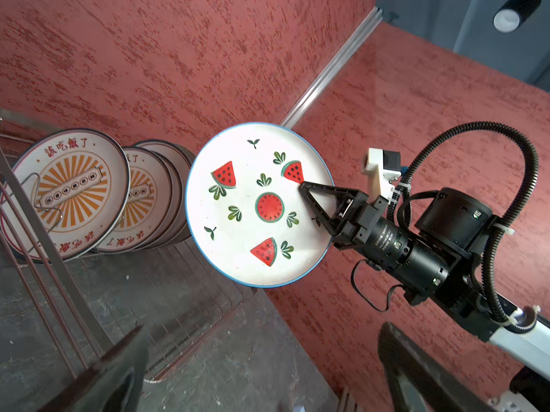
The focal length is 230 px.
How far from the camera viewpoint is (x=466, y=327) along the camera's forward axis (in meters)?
0.292

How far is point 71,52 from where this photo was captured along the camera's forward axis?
391 mm

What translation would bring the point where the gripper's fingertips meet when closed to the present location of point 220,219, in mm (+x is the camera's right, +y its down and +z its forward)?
(-63, -35, 193)

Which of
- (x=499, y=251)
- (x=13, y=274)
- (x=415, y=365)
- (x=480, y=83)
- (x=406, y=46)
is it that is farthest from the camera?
(x=406, y=46)

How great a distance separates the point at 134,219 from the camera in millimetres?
385

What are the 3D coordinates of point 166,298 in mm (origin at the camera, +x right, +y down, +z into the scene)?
(-209, 165, 435)

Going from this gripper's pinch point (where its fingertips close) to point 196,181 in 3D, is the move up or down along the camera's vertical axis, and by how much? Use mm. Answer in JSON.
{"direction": "up", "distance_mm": 78}

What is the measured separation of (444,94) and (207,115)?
28.85 inches

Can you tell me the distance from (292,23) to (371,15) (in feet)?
1.283

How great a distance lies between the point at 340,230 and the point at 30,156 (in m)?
0.443

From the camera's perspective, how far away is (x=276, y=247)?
0.310 meters

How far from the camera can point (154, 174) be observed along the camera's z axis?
16.06 inches

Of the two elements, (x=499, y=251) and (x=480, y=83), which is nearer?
(x=499, y=251)

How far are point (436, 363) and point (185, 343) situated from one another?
42.1 cm

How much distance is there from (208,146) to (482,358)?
2.643 ft

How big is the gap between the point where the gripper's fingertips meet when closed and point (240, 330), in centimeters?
49.5

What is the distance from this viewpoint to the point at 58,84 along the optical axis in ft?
1.338

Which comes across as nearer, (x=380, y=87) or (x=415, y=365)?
(x=415, y=365)

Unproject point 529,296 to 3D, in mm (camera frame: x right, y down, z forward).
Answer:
(619, 207, 598)

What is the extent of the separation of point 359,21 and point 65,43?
879 millimetres

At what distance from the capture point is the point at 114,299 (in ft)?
1.166

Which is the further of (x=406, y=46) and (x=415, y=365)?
(x=406, y=46)

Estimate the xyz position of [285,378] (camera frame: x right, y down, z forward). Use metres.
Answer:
(0.023, 0.369, 0.534)

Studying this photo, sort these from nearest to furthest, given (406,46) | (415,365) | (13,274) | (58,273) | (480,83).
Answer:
(415,365)
(58,273)
(13,274)
(480,83)
(406,46)

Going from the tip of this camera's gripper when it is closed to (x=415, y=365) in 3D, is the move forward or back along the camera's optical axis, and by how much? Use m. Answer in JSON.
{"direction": "back", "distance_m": 0.019}

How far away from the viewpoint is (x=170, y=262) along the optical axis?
1.700ft

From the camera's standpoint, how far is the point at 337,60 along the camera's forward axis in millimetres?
881
